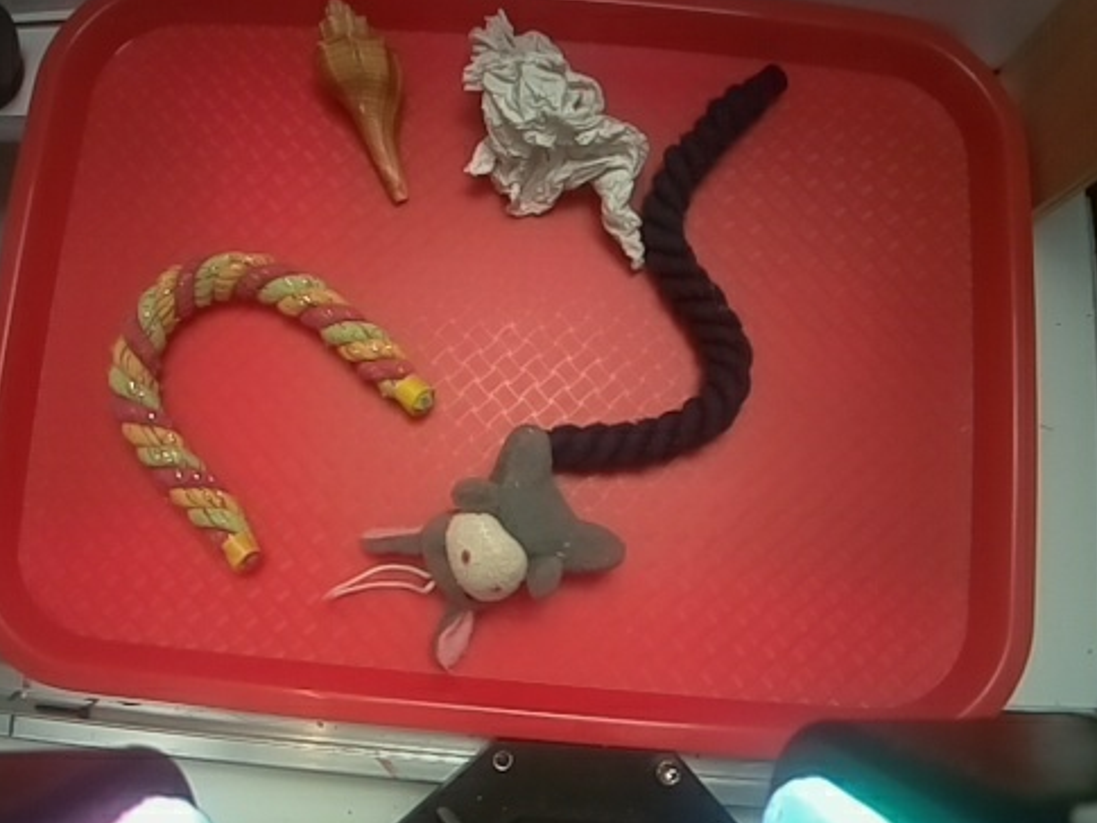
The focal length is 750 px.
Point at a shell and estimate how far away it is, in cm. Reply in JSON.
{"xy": [365, 89], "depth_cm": 26.1}
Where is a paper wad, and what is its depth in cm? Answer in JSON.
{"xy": [553, 127], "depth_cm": 24.9}
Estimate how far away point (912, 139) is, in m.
0.270
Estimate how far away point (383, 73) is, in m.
0.261
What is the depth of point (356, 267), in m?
0.269
